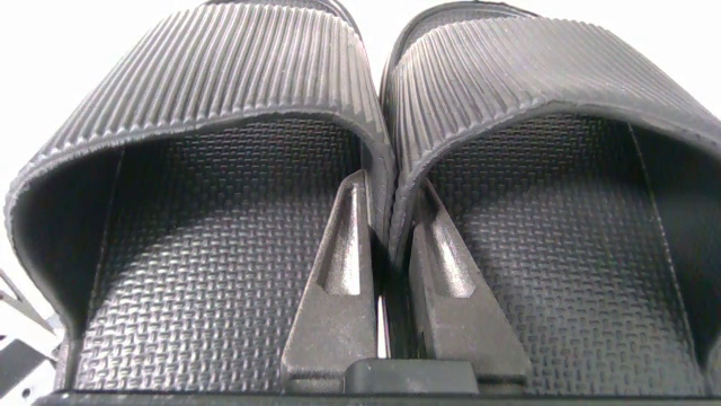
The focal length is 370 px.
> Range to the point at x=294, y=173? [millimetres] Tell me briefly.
About 117 millimetres from the camera.
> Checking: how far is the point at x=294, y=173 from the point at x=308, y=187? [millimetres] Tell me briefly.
I'd say 6 millimetres.
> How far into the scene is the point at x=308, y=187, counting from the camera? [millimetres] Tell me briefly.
Close to 117 millimetres.
